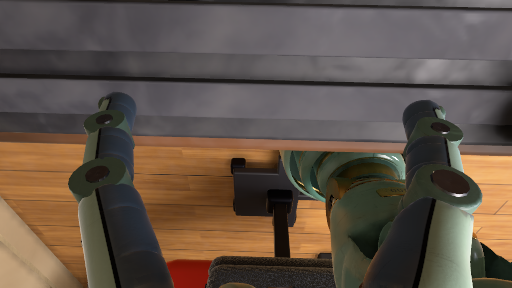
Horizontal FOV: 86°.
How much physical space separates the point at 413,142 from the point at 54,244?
231.0 centimetres

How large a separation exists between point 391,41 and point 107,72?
7.53 inches

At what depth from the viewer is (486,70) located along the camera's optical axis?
7.37 inches

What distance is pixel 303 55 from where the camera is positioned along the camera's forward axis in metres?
0.176

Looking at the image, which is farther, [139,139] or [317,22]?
[139,139]

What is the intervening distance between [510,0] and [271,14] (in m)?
0.139

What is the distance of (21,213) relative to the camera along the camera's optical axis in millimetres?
1591

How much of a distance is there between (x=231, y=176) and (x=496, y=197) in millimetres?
1346

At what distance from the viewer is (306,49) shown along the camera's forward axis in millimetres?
173

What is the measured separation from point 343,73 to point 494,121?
0.122 metres

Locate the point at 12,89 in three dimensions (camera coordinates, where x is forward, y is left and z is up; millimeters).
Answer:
(197, 175, 39)

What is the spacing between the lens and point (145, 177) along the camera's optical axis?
4.471 feet

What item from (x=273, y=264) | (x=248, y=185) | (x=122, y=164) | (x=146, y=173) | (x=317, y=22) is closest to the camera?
(x=122, y=164)

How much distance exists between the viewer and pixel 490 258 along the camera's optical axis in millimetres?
333

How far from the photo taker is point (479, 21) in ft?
0.524

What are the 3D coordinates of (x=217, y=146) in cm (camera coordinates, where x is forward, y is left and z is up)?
(26.3, 3.7, -0.2)

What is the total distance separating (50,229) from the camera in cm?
169.4

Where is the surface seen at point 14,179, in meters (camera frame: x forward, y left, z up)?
(1.398, 1.231, -0.181)

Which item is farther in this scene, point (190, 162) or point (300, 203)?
point (300, 203)

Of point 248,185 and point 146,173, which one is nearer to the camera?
point 248,185

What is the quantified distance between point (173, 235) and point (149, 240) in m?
1.809

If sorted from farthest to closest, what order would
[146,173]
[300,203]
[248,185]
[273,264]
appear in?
[300,203] → [146,173] → [248,185] → [273,264]

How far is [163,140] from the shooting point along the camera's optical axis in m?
0.259
